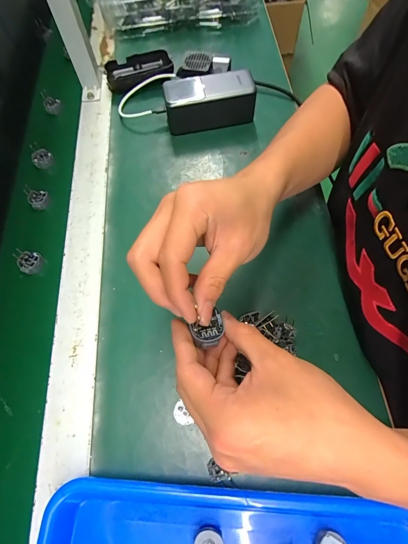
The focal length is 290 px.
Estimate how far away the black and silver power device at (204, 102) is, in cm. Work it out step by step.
Endpoints: (165, 108), (256, 95)
Physical size ≈ 13.6 cm
Size in pixels = √((256 - 165)² + (108 - 95)²) = 92 px
Distance = focal length × physical size / size in pixels = 290 × 13.6 / 92 = 42.9 cm
